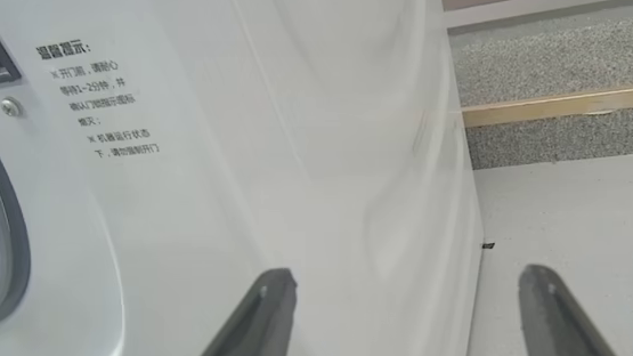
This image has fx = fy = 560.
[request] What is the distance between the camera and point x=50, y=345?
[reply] 39.9 cm
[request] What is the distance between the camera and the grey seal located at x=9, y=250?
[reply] 33.9 cm
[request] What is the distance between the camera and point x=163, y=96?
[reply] 21.7 cm
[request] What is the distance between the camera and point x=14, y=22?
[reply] 21.7 cm
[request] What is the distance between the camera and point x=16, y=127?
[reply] 27.7 cm
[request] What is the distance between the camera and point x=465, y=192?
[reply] 65.8 cm
